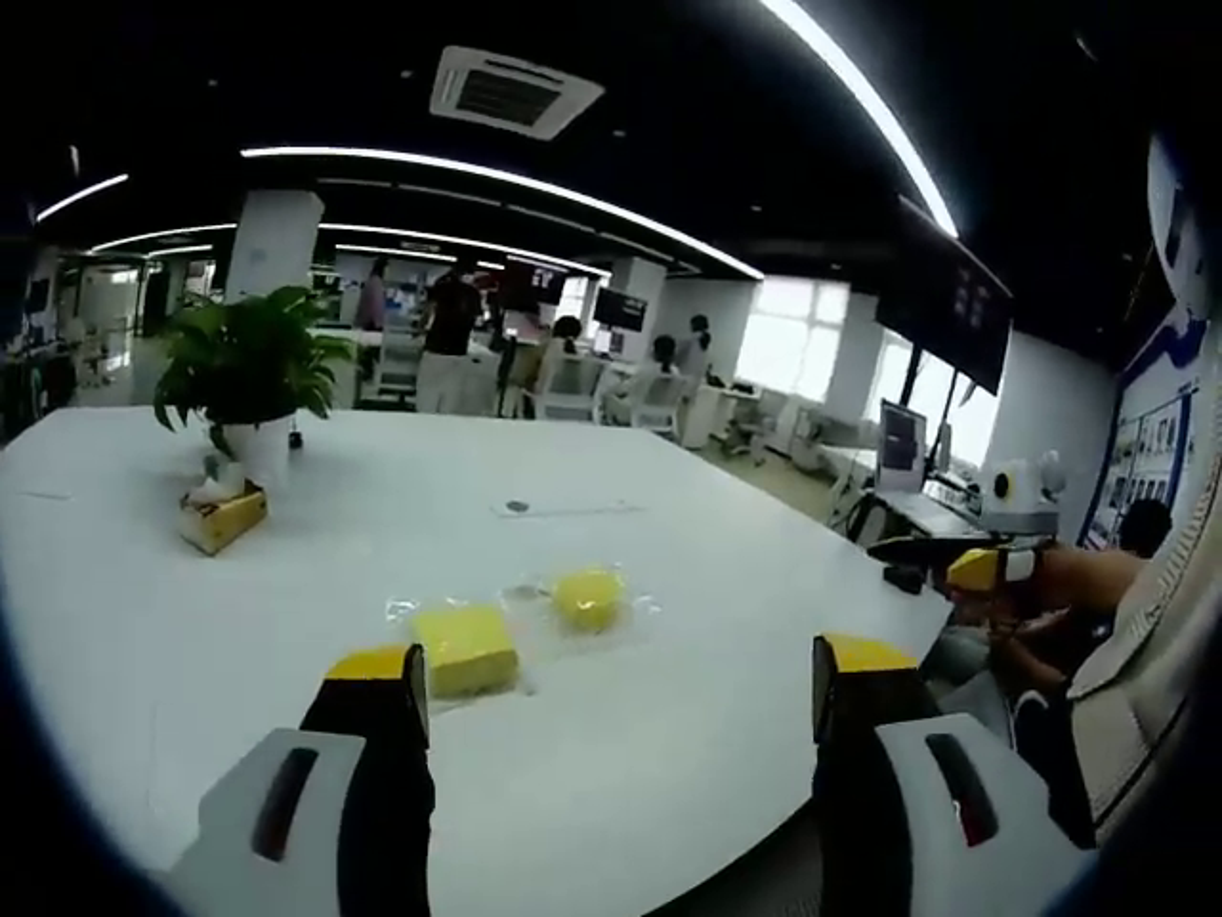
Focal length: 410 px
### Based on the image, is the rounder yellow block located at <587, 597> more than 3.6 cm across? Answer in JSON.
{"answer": true}

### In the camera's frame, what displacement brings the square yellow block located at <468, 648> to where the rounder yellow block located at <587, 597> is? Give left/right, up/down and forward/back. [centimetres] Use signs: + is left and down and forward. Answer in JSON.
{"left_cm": -9.5, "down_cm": -1.1, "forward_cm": 12.5}

